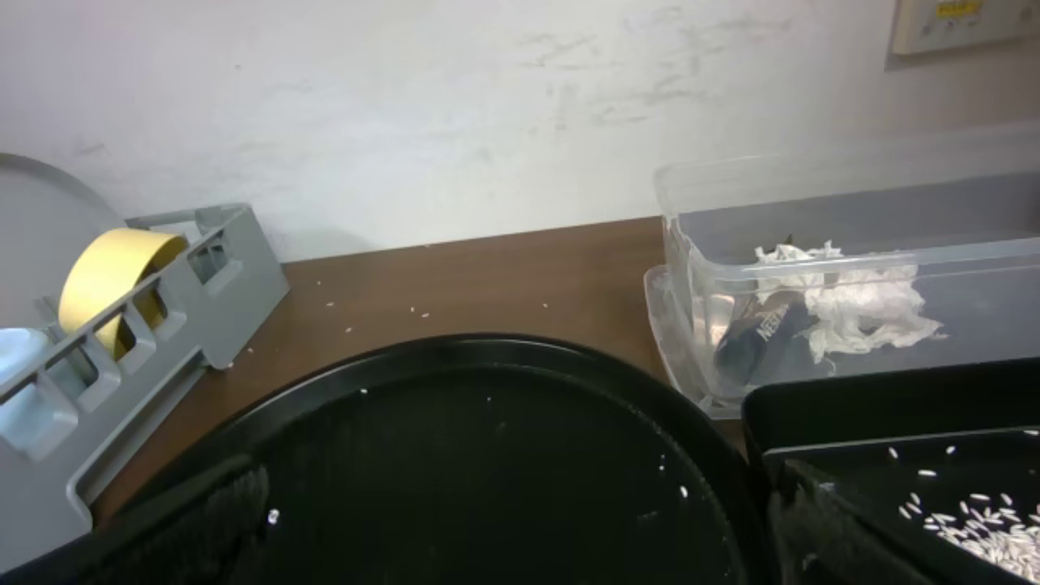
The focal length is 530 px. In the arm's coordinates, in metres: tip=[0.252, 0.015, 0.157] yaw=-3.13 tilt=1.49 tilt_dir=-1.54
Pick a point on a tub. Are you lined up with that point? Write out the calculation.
Tub: pixel (845, 205)
Spot straight below the gripper: below the image
Gap right in the image ≈ 0.253 m
Gap up in the image ≈ 0.347 m
Image right, in the arm's axes = (cos(yaw), sin(yaw)) = (cos(-3.13), sin(-3.13)) = (-1.000, -0.012)
Image up, in the arm's axes = (-sin(yaw), cos(yaw)) = (0.012, -1.000)
Move = gap right * image right + gap up * image up = 0.253 * (-1.000, -0.012) + 0.347 * (0.012, -1.000) = (-0.249, -0.350) m
Target = tip + move = (0.252, 0.015) + (-0.249, -0.350) = (0.003, -0.335) m
Distance to move = sqrt((-0.249)^2 + (-0.350)^2) = 0.430 m
Lined up (within 0.02 m)? 0.430 >= 0.02, so no
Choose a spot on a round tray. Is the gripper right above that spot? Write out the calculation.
Round tray: pixel (486, 455)
Spot straight below the gripper: below the image
Gap right in the image ≈ -0.046 m
Gap up in the image ≈ 0.167 m
Image right, in the arm's axes = (cos(yaw), sin(yaw)) = (cos(-3.13), sin(-3.13)) = (-1.000, -0.012)
Image up, in the arm's axes = (-sin(yaw), cos(yaw)) = (0.012, -1.000)
Move = gap right * image right + gap up * image up = -0.046 * (-1.000, -0.012) + 0.167 * (0.012, -1.000) = (0.048, -0.166) m
Target = tip + move = (0.252, 0.015) + (0.048, -0.166) = (0.300, -0.151) m
Distance to move = sqrt(0.048^2 + (-0.166)^2) = 0.173 m
Lined up (within 0.02 m)? 0.173 >= 0.02, so no
